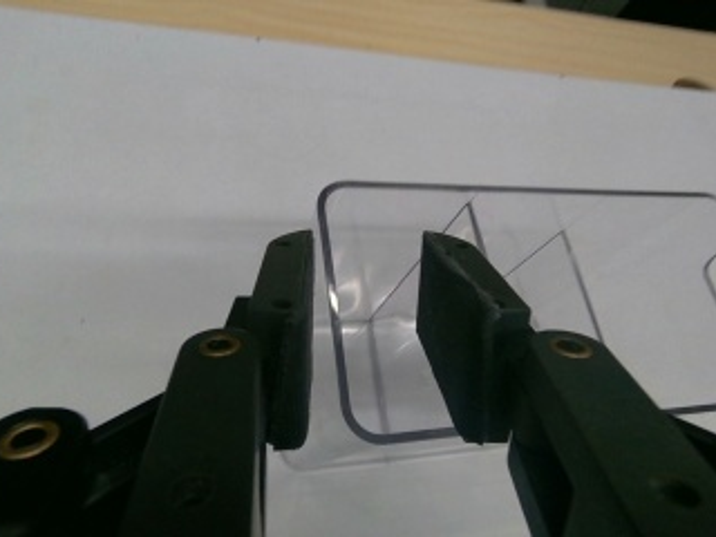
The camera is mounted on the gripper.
| farthest of the spot at column 444, row 36 and the spot at column 43, row 401 | the spot at column 444, row 36 |
| the spot at column 112, row 285 distance from viewpoint | 0.19 m |
| depth of the spot at column 12, row 247 | 0.19 m |
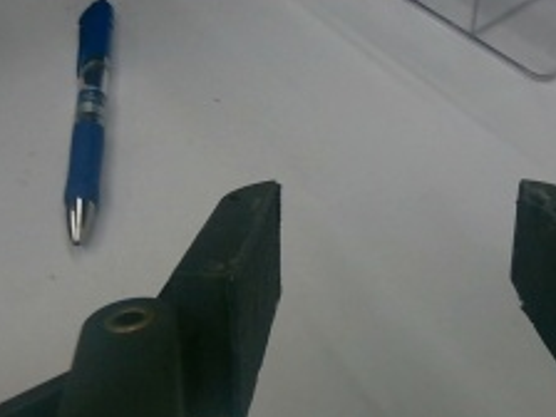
| farthest of the spot at column 524, row 378 and the spot at column 296, row 246 | the spot at column 296, row 246 |
| the spot at column 373, row 291 distance from viewpoint | 0.17 m |
| depth of the spot at column 266, row 403 | 0.16 m |
